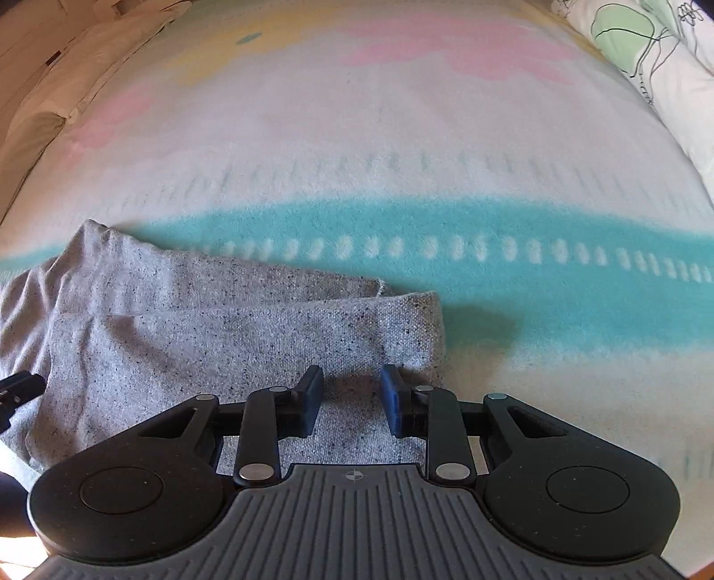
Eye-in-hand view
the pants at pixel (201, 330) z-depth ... 17.1 centimetres.
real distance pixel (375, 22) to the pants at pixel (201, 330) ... 54.8 centimetres.
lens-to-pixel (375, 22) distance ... 42.1 centimetres.
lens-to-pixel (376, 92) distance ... 31.5 centimetres.
